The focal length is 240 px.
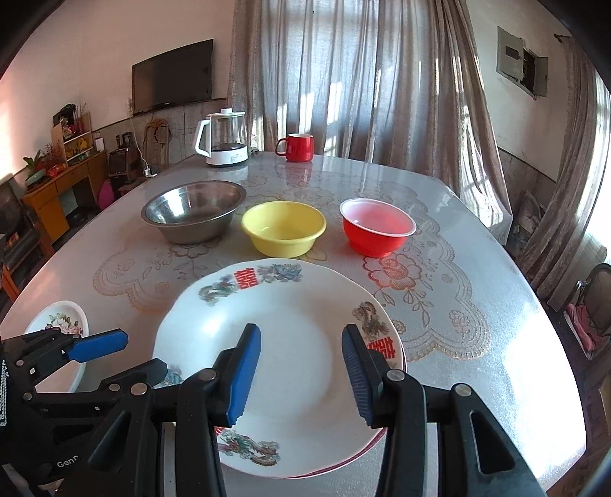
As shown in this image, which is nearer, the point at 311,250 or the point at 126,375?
the point at 126,375

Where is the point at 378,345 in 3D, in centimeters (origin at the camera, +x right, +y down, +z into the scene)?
(6.1, 8.0, 17.8)

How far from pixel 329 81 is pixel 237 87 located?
2.376ft

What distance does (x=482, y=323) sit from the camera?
23.8cm

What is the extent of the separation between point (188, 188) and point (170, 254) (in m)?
0.141

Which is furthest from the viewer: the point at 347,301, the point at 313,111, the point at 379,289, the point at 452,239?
the point at 313,111

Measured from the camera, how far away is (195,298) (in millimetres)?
198

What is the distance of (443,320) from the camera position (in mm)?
243

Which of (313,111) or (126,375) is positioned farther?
(313,111)

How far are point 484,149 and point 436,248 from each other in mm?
1700

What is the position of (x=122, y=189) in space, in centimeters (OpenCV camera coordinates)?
(-168.7, -58.7, 166.5)

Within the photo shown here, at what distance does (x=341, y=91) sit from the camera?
1.484 m

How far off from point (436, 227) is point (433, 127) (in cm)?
140.8

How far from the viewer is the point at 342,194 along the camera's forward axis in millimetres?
525

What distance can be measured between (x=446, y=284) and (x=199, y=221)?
0.354 metres

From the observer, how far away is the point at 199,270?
28.6 centimetres

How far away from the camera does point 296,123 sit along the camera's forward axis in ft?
5.491

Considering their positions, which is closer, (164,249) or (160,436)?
(160,436)

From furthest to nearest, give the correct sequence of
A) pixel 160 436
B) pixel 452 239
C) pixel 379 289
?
pixel 452 239 > pixel 379 289 > pixel 160 436

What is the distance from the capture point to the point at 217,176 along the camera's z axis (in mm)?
588

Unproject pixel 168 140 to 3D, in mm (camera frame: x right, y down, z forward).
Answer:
(-1304, -1072, 1828)

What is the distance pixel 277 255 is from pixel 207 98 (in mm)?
2061

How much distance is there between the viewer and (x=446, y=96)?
122.9cm
